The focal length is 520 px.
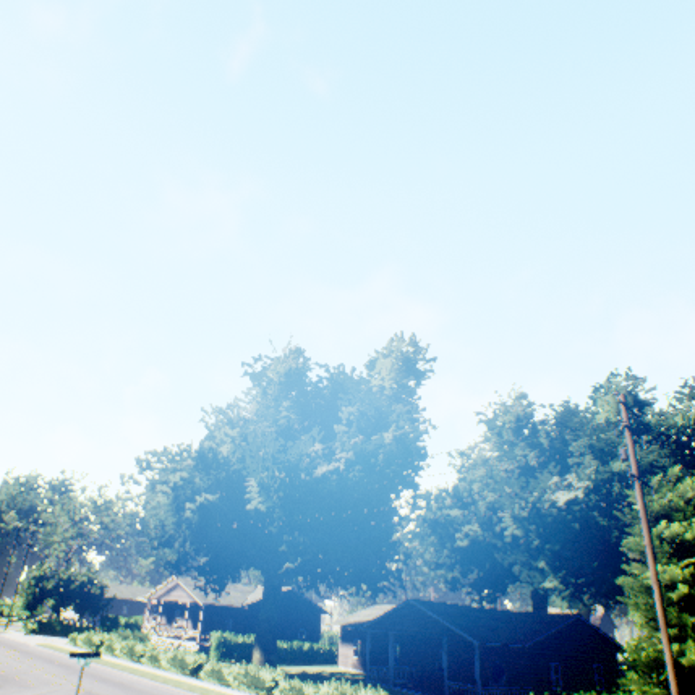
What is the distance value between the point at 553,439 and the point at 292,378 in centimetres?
2840

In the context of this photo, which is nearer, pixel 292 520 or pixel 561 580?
pixel 292 520

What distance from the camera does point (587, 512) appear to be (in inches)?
1714

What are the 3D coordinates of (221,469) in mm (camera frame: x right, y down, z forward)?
(-8628, 8545, 33520)

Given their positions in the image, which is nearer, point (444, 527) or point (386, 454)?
point (386, 454)

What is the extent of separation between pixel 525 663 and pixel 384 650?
13491 millimetres

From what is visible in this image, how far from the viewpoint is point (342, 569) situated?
103 ft

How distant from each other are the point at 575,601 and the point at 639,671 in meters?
51.7

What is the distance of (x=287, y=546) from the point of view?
33.6 meters

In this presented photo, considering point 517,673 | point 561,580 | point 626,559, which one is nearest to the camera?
point 517,673

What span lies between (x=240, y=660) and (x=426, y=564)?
916 inches

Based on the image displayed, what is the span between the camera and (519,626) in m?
36.1

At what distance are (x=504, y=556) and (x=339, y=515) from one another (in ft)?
74.8

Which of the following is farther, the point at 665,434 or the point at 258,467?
the point at 665,434

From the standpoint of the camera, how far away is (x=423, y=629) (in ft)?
111

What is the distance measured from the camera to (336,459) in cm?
3118

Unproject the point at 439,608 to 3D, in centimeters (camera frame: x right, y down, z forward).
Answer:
(614, 1824, 3475)

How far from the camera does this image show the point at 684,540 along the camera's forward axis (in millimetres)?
26774

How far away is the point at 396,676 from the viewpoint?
37730 mm

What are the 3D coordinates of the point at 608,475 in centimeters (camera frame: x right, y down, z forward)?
(2070, 1091, 4329)

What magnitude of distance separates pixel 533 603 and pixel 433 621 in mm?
21069

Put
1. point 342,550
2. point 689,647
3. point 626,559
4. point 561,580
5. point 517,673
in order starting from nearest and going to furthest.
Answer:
point 689,647
point 342,550
point 517,673
point 626,559
point 561,580

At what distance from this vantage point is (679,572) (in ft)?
83.2
